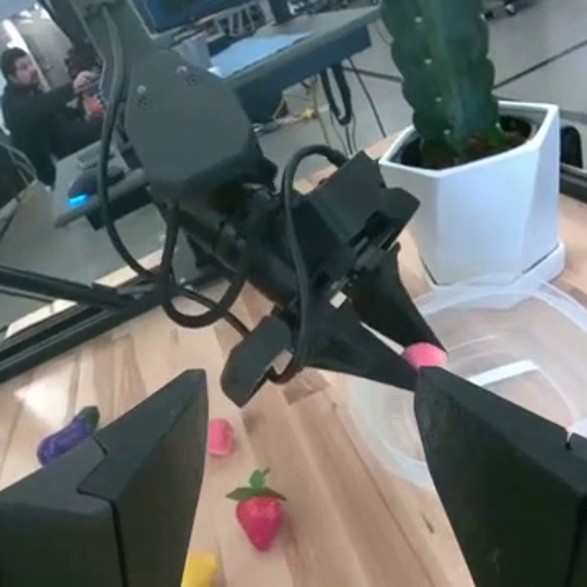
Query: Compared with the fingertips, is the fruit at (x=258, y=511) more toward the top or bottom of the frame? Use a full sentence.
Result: The fruit at (x=258, y=511) is nearer the bottom of the frame than the fingertips.
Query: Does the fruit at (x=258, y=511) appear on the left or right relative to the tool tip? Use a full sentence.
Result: For alignment with the fruit at (x=258, y=511), the direction of travel is left.
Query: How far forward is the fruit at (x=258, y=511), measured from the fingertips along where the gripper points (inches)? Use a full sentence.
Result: The fingertips would draw level with the fruit at (x=258, y=511) after a forward move of 7.5 inches.
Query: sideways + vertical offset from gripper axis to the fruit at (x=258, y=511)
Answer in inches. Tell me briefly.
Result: Move the gripper 0.6 inches left and 8.2 inches down.
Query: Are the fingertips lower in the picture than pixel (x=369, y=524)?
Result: No.
